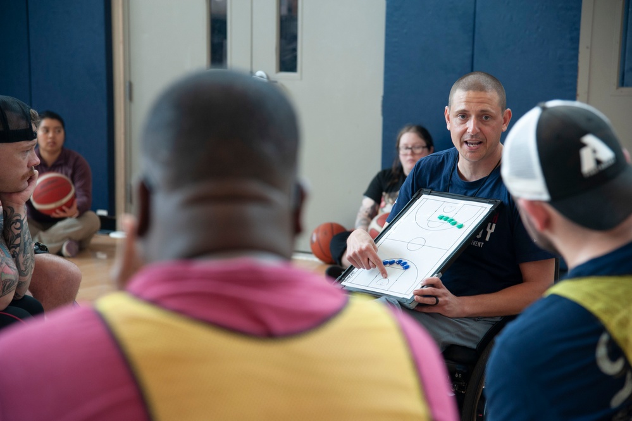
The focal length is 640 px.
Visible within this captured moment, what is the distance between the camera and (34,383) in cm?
66

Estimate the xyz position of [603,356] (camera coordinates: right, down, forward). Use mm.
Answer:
(466, 236, 1029)

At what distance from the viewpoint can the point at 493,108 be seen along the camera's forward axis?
7.69 feet

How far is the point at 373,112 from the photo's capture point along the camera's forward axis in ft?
16.8

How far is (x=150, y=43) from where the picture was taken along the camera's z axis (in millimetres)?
5730

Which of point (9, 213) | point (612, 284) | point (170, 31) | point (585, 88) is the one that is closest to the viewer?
point (612, 284)

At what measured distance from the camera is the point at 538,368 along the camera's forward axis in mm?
1050

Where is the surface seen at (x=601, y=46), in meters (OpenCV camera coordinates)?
(1.97, -1.13, 4.38)

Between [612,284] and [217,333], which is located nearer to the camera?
[217,333]

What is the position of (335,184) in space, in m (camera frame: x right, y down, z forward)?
(0.16, -0.22, 5.33)

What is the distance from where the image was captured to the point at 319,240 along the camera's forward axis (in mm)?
5000

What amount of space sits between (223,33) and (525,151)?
15.6 ft

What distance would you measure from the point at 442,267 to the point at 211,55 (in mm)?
4035

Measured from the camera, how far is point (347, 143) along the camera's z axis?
5.24m

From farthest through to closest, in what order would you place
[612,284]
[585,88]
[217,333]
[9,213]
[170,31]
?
[170,31] → [585,88] → [9,213] → [612,284] → [217,333]

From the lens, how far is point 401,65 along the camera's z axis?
4.89m

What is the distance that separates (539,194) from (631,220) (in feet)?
0.51

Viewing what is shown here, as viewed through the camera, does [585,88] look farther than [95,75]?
No

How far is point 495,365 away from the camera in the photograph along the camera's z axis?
3.60 feet

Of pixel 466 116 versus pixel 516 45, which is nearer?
pixel 466 116

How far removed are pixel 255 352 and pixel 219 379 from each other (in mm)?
45

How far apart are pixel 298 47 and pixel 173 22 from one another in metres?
1.22

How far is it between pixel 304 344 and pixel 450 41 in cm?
436
